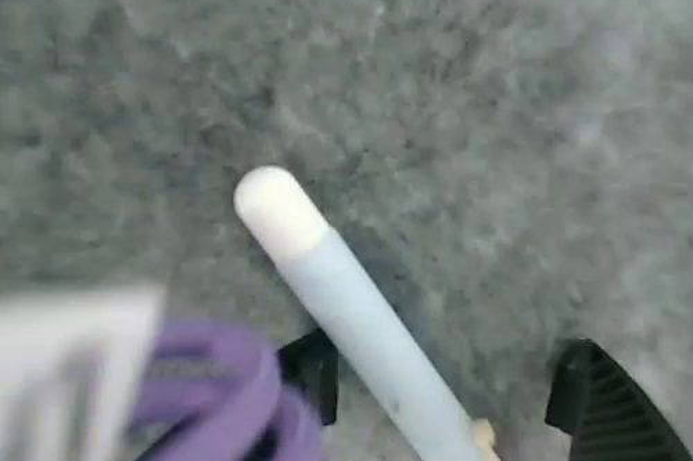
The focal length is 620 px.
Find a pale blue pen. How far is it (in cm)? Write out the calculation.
Location: (355, 327)
Edge pixels: (372, 395), (425, 354)
Size in the image = √((425 - 372)² + (395 - 354)²) = 67 px
True size ≈ 1.2 cm
Depth = focal length · true size / size in the image = 620 · 1.2 / 67 = 11.1 cm
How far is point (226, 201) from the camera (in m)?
0.110
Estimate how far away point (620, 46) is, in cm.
10.4
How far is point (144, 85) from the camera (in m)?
0.104
